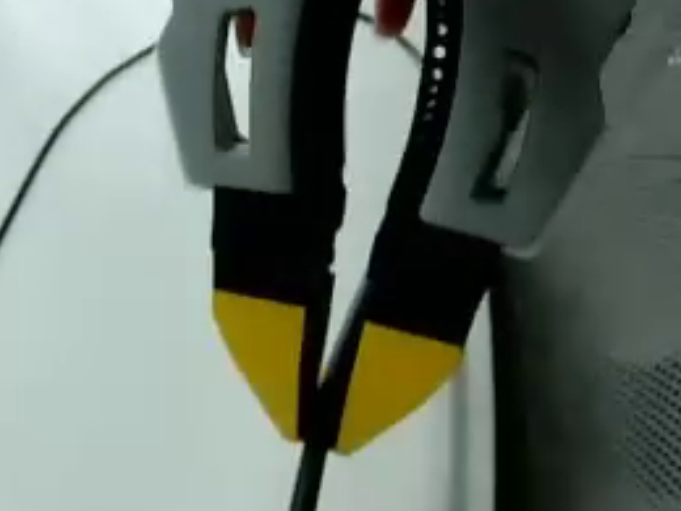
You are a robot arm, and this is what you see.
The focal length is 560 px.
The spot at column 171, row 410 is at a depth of 23.3 centimeters.
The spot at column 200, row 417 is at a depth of 22.8 centimeters.
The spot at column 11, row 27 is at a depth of 70.5 centimeters.
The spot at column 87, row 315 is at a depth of 28.0 centimeters.
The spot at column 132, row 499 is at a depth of 20.8 centimeters.
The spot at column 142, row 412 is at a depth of 23.5 centimeters.
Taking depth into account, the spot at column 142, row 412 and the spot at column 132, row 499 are 4.2 centimeters apart.
